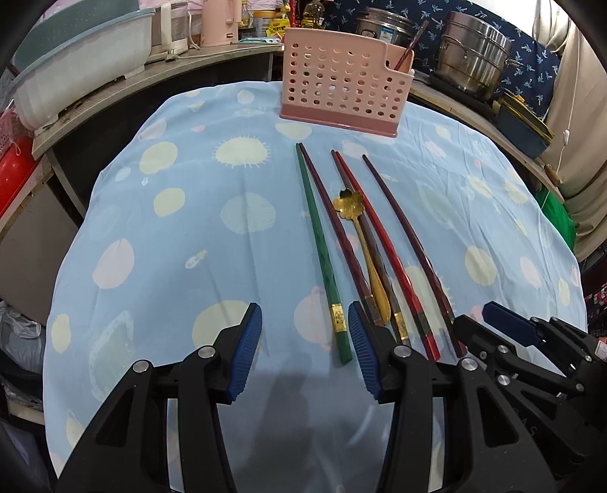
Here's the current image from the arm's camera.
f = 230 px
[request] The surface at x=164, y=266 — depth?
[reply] 0.156 m
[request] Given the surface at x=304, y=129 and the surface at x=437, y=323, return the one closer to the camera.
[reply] the surface at x=437, y=323
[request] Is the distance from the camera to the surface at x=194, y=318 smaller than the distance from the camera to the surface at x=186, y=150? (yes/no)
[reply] yes
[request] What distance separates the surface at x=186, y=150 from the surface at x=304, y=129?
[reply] 0.158 m
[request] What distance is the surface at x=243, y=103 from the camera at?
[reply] 0.332 m
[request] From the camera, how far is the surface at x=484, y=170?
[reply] 0.302 m
